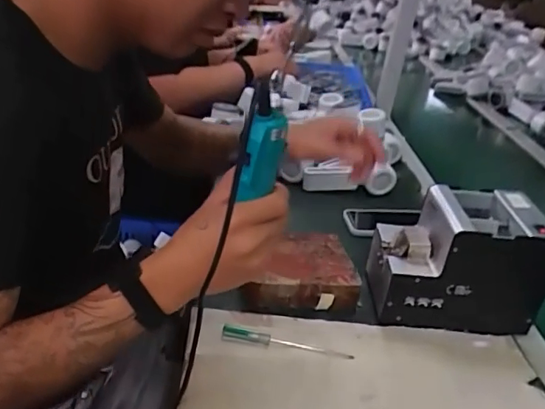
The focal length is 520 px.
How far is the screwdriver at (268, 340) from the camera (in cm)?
61.2
